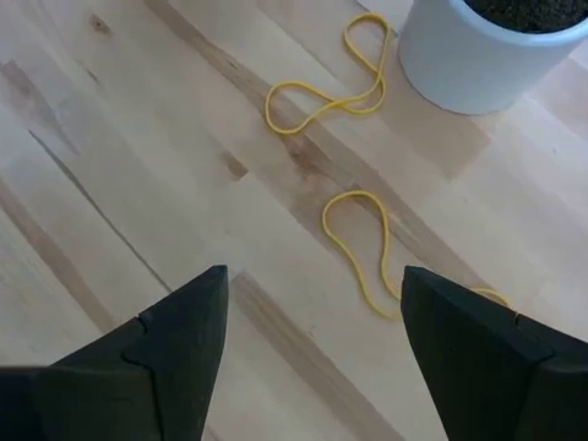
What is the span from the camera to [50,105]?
0.26 m

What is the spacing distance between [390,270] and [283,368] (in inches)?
3.38

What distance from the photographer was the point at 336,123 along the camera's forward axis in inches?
10.40

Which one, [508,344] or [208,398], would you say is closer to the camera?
[508,344]

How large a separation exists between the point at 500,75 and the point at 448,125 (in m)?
0.05

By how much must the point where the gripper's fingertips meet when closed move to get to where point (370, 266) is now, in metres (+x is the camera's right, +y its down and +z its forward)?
(0.038, 0.010, 0.134)

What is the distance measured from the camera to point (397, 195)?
254mm

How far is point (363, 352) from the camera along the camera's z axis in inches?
9.16

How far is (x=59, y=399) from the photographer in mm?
36

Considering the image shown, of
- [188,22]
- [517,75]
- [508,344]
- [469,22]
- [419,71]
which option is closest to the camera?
[508,344]

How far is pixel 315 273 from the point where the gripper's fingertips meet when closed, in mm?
133

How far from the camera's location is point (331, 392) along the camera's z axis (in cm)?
22.7

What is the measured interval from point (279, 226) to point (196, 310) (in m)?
0.17

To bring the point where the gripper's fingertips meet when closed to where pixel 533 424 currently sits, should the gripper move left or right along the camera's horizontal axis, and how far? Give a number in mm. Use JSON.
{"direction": "right", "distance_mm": 28}

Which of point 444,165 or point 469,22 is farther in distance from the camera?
point 444,165

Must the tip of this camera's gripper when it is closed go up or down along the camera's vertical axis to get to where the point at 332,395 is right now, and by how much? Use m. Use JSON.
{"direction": "down", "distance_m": 0.081}

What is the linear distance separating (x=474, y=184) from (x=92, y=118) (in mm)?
254

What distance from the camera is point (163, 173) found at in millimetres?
254

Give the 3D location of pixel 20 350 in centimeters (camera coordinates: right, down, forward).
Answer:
(-16.1, 7.7, 22.8)

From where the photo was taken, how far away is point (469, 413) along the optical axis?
77mm

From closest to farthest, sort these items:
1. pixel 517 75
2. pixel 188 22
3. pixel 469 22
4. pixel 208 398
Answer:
pixel 208 398 → pixel 469 22 → pixel 517 75 → pixel 188 22

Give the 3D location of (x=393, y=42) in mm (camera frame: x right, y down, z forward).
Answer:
(70, -124, 278)

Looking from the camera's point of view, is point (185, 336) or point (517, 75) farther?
point (517, 75)

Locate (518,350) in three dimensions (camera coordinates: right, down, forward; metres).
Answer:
(0.036, 0.021, 0.064)

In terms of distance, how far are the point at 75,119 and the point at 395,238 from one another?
0.732 ft

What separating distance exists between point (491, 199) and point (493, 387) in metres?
0.21

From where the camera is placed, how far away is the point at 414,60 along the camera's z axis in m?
0.26
